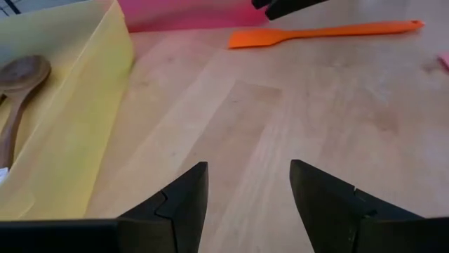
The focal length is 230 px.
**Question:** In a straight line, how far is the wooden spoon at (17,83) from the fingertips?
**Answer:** The fingertips are 30.8 centimetres from the wooden spoon at (17,83).

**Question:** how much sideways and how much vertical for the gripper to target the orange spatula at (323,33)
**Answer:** Roughly 10.0 centimetres right and 7.0 centimetres up.

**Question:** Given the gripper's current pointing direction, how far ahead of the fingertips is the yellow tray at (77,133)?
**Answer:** About 5.8 centimetres.

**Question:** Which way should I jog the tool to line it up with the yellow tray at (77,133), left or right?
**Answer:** Left.

